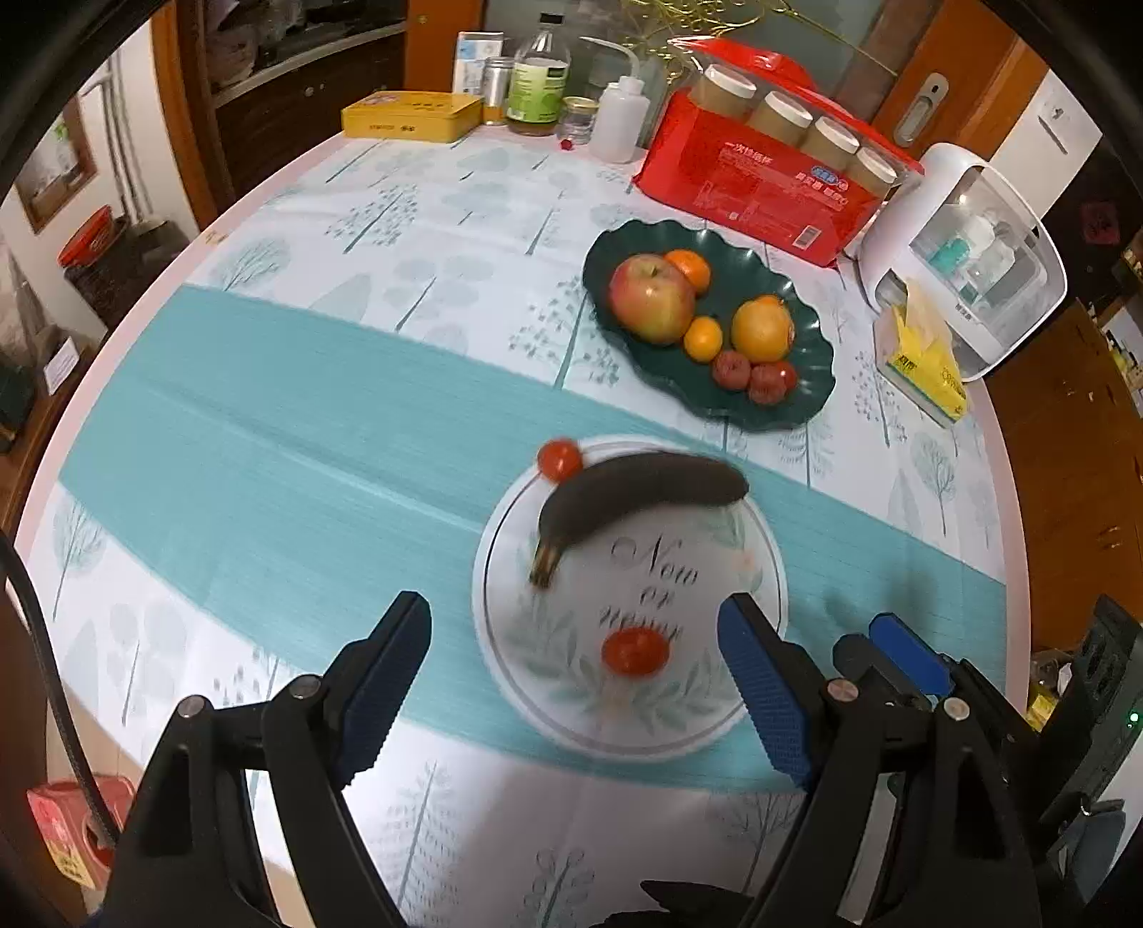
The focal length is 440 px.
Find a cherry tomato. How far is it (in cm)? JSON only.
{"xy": [561, 459], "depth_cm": 25.3}
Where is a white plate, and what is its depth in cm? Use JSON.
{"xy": [664, 565], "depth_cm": 26.5}
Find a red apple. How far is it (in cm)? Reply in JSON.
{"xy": [649, 291], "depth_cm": 28.1}
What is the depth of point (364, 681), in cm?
7.6
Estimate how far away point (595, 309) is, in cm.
30.4
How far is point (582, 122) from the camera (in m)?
0.46
